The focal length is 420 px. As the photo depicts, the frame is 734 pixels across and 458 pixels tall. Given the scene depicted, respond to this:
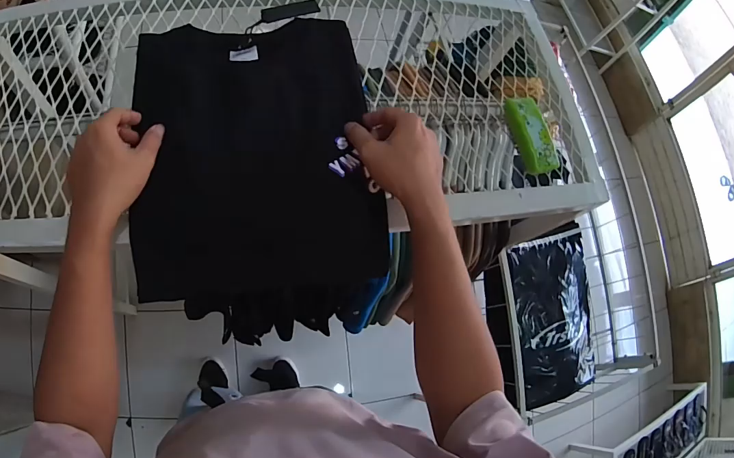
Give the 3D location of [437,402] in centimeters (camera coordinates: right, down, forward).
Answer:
(8.0, 18.0, 40.9)

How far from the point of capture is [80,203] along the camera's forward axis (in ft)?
1.034

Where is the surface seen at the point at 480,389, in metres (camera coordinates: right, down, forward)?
(0.120, 0.160, 0.393)

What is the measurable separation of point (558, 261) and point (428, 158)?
75.7 centimetres

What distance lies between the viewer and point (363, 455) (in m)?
0.329

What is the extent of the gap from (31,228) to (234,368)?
1084 millimetres

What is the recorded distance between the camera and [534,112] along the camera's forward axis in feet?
1.753

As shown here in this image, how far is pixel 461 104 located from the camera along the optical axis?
0.920 metres

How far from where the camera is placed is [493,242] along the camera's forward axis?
0.808 meters

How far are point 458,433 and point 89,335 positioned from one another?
353 mm

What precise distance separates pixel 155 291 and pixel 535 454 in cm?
40.4

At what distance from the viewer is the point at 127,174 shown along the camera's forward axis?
343 millimetres

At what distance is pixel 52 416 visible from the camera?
28.1 centimetres

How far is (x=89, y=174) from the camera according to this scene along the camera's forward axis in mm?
318

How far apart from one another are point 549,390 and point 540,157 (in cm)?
68.0

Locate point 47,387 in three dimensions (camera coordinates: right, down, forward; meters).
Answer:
(-0.282, 0.160, 0.287)

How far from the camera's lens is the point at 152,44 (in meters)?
0.449
